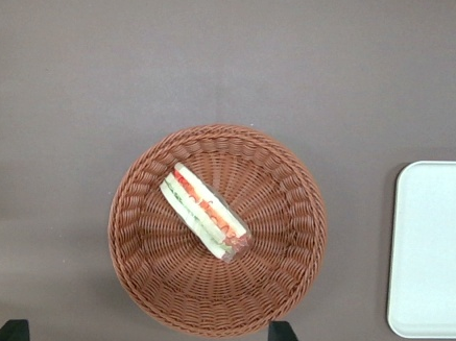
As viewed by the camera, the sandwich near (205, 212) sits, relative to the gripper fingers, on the right.
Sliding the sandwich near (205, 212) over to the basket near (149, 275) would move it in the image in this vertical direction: down.
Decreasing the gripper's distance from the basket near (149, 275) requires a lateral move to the left.
